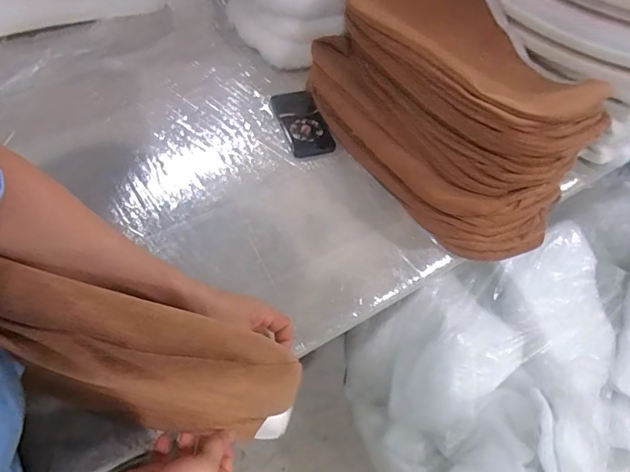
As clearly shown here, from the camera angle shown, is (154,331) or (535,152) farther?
(535,152)

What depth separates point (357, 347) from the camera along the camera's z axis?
1087mm

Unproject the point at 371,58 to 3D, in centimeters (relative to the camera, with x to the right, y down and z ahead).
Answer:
(9.4, -29.4, 74.9)

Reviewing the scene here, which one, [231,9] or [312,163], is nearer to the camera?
[312,163]

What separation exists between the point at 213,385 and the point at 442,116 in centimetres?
49.6

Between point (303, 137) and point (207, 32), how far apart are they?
15.10 inches

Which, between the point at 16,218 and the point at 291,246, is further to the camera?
the point at 291,246

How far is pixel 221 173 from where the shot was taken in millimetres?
760

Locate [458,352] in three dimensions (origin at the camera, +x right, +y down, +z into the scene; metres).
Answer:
(0.292, 0.236, 0.909)

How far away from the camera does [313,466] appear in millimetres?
1196

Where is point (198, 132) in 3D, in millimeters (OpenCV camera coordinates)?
(-209, -185, 806)

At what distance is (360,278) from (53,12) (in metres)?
0.824

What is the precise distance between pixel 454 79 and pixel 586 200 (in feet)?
1.956

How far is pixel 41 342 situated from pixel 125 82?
65.8 cm

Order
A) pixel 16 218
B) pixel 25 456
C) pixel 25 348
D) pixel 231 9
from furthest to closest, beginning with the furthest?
pixel 231 9
pixel 25 456
pixel 16 218
pixel 25 348

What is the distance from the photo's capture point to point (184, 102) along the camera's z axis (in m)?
0.856

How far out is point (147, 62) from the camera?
919 millimetres

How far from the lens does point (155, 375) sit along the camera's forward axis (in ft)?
1.226

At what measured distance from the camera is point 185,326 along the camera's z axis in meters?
0.384

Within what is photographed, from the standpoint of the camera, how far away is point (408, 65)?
690mm

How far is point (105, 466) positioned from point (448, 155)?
600 mm

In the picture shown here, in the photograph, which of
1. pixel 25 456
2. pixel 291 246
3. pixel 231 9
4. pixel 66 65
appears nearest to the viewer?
pixel 25 456

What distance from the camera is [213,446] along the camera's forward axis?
469mm
